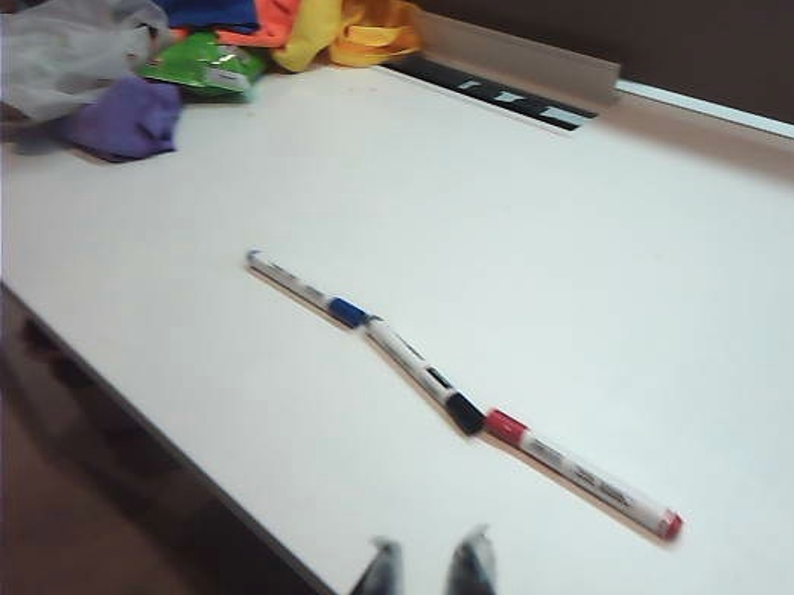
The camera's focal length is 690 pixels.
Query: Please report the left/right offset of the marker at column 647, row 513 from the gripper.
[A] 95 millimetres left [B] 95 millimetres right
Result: B
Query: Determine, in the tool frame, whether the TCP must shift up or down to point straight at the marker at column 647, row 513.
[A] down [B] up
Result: A
